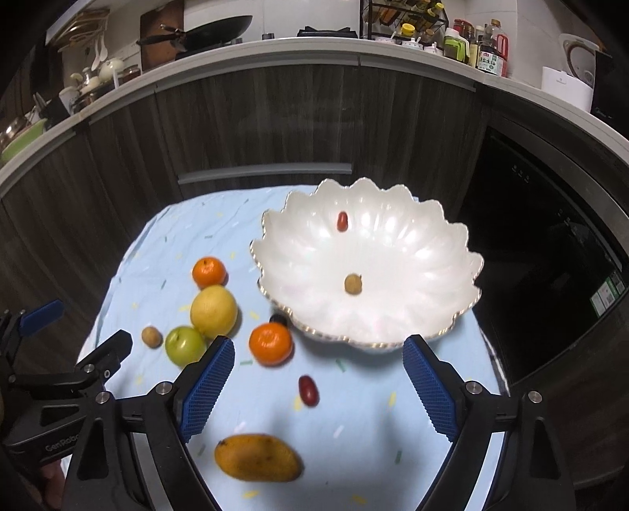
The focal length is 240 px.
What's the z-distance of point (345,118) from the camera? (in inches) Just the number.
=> 22.8
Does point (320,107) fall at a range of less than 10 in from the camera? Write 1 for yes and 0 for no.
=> 0
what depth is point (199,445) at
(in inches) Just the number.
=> 6.9
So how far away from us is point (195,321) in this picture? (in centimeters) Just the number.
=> 23.7
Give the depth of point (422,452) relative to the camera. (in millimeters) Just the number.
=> 174
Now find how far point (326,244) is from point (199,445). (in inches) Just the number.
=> 12.5
